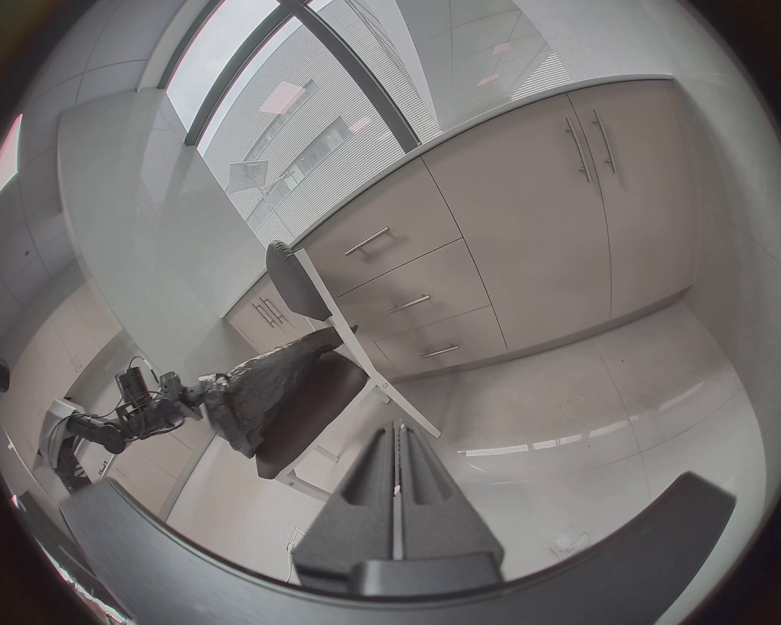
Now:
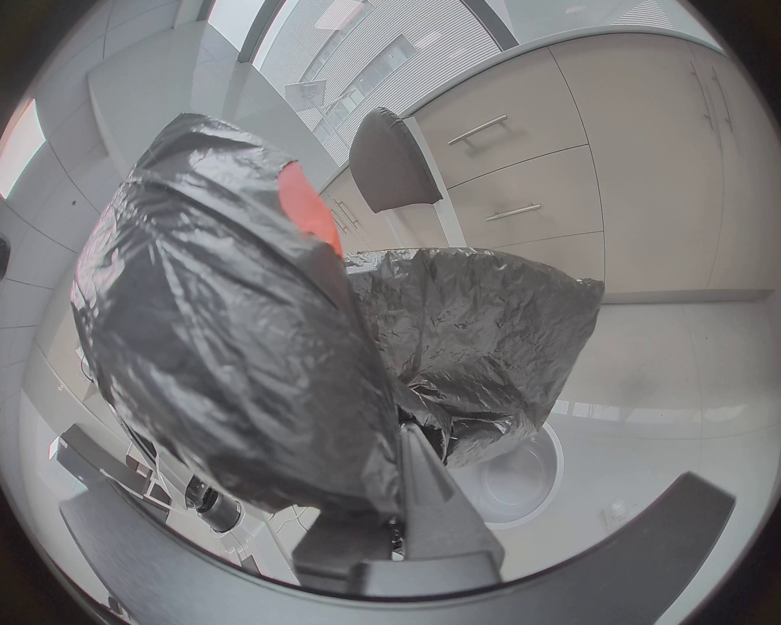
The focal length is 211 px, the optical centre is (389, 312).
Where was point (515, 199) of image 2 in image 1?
[409, 293]
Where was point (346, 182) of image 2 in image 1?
[268, 284]
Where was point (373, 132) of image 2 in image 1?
[274, 260]
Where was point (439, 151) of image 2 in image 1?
[340, 259]
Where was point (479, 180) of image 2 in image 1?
[377, 281]
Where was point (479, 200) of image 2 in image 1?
[380, 297]
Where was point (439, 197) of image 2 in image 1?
[330, 314]
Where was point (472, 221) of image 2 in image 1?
[377, 313]
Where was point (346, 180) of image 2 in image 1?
[268, 282]
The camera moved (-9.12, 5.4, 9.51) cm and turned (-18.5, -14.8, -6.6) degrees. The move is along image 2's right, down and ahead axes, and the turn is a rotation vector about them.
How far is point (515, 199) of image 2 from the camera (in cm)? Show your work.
In image 1: (409, 293)
Lens distortion: too large to triangulate
Depth by eye ≈ 45.2 cm
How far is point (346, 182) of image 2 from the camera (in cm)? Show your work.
In image 1: (268, 284)
Lens distortion: too large to triangulate
Depth by eye ≈ 67.2 cm
